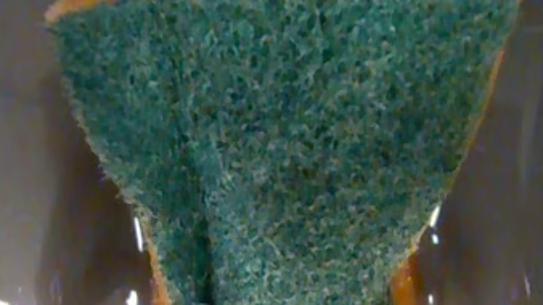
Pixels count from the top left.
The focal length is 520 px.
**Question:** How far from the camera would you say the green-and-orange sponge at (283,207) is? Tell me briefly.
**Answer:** Around 7.1 centimeters.

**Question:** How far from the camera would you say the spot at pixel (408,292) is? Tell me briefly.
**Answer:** Around 8.4 centimeters.

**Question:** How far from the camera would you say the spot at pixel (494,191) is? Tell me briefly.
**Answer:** Around 8.8 centimeters.

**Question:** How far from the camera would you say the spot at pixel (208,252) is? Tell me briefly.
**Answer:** Around 7.5 centimeters.

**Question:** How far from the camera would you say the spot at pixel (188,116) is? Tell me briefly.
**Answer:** Around 6.7 centimeters.

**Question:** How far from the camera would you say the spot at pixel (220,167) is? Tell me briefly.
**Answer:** Around 6.9 centimeters.

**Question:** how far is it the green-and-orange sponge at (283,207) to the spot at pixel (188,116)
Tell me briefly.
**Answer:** Looks like 1.7 centimeters.

